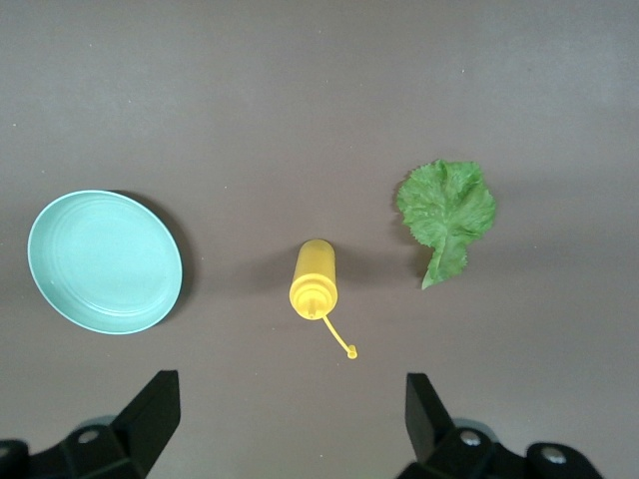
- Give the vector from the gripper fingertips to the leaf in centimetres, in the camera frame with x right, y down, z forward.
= (16.6, -10.5, 31.6)
